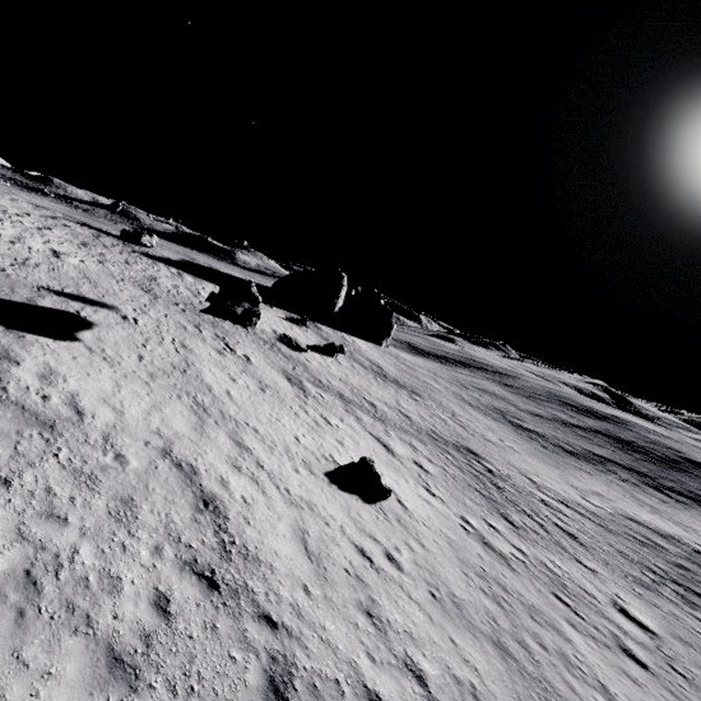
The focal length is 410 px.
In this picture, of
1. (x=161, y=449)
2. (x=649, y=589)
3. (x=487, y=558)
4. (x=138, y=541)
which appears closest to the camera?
(x=138, y=541)

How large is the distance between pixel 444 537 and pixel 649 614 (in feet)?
31.8

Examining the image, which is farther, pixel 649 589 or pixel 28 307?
pixel 649 589

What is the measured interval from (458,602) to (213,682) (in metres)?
7.66

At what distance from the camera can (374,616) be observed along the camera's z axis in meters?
8.92

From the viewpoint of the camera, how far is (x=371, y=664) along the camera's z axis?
7643 millimetres

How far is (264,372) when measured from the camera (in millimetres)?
21420

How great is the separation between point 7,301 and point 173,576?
1215cm

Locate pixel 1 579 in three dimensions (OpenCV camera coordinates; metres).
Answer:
(-5.02, 3.31, 5.45)

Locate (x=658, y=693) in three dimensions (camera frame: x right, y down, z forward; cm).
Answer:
(887, 997, 1168)

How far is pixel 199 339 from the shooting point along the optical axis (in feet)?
67.8

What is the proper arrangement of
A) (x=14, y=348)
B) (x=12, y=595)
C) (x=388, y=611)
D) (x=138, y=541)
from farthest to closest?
(x=14, y=348)
(x=388, y=611)
(x=138, y=541)
(x=12, y=595)

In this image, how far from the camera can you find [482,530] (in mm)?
16804

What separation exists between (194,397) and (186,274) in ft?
75.7

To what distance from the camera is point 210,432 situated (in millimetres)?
12590

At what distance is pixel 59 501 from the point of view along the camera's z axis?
23.6 feet

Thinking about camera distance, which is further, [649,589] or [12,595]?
[649,589]

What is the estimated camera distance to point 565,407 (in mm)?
71673

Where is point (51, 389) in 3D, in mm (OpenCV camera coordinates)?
(-7797, 1044, 10214)

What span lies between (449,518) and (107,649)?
13.5 m

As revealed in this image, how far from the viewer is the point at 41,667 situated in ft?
15.7

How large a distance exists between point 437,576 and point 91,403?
36.1ft
